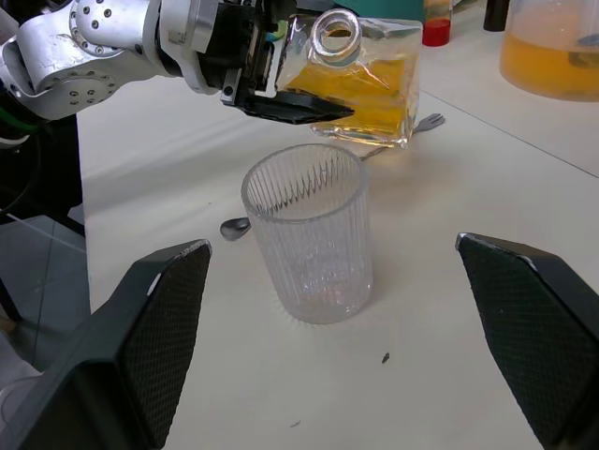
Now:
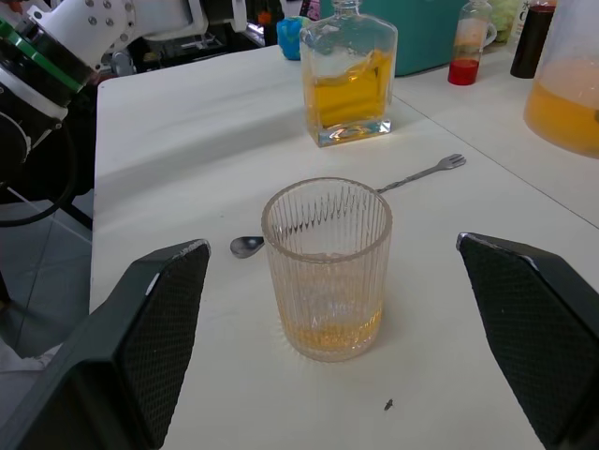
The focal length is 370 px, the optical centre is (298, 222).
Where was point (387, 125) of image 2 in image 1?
hidden
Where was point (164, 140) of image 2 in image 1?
[146, 136]
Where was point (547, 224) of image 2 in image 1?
[529, 170]
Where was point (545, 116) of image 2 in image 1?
[520, 66]
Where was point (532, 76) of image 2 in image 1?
[503, 28]
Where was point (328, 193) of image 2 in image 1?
[306, 161]
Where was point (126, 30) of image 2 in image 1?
moved
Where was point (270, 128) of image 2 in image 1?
hidden
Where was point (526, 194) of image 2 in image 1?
[507, 144]
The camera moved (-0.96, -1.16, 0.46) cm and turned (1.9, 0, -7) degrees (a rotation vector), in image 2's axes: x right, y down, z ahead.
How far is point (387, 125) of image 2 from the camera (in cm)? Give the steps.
Same point in image 1: hidden, so can't triangulate
Depth by eye ≈ 42.9 cm
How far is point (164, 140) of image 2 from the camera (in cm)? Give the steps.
Same point in image 1: (146, 136)
Lens distortion: small
With the camera's turn undone = (146, 136) rotated by (-1.9, 0, 7) degrees = (158, 131)
Disparity in y = 131 - 140 = -9 px, too small to triangulate
Depth by eye ≈ 45.6 cm
